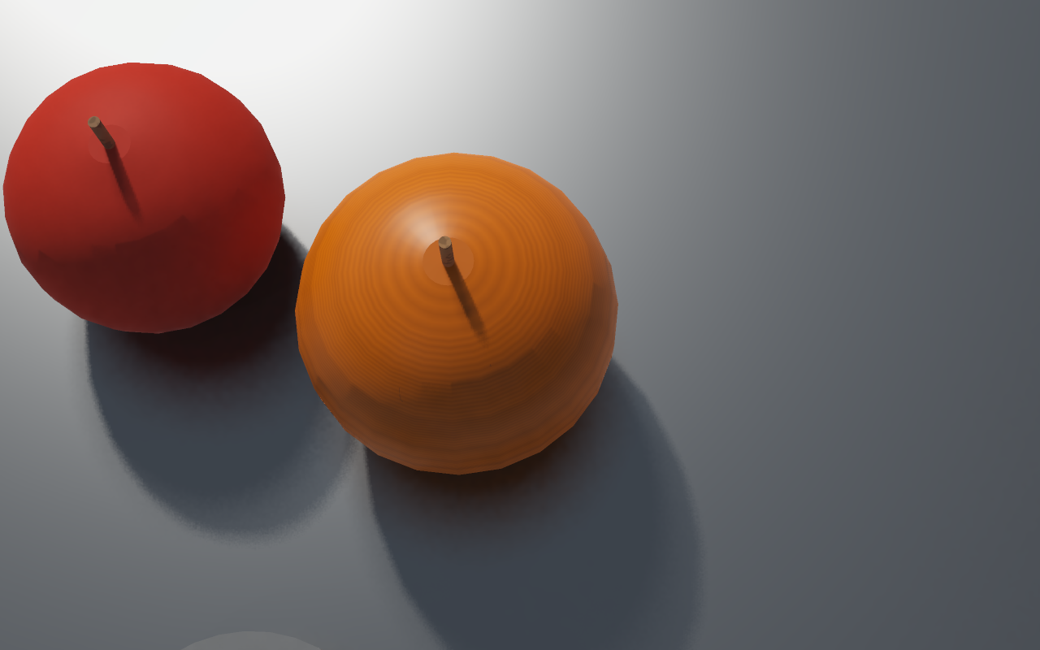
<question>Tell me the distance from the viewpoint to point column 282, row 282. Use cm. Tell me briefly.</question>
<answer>Roughly 32.4 centimetres from the viewpoint.</answer>
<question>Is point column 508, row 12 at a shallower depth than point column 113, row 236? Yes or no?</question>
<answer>no</answer>
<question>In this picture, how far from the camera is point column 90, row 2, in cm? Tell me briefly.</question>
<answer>35.0 centimetres from the camera.</answer>
